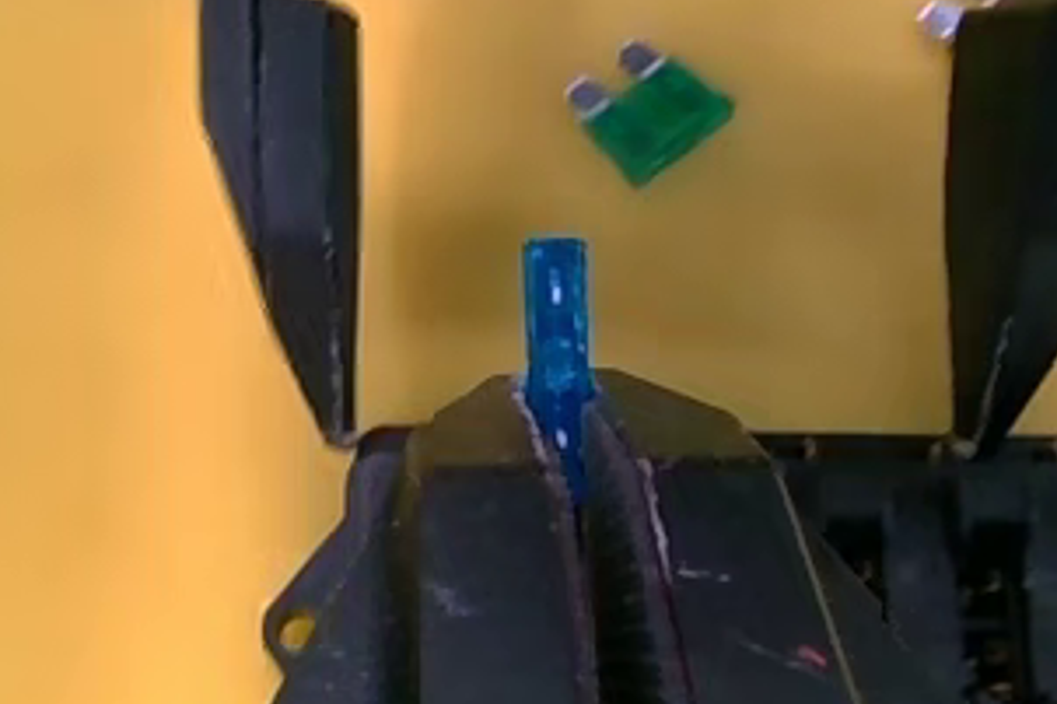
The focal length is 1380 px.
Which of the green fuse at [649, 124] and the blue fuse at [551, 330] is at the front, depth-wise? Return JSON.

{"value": "blue fuse"}

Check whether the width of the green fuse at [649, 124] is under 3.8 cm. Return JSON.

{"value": true}

